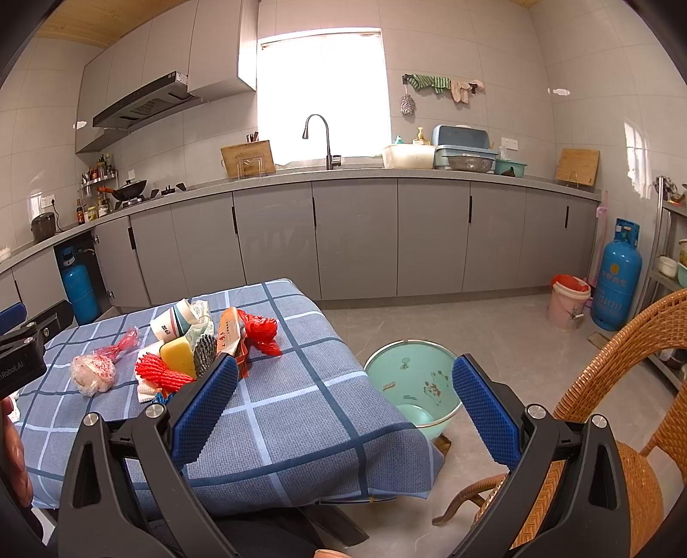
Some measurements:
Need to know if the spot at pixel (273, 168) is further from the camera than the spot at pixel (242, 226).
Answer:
Yes.
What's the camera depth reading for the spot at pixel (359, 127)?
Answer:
About 1.62 meters.
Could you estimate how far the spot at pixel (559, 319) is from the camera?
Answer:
About 1.14 meters.
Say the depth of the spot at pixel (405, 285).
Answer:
About 1.48 meters.
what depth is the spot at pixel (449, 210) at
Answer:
About 1.30 meters.
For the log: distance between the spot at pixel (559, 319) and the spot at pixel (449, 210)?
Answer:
About 0.91 meters.
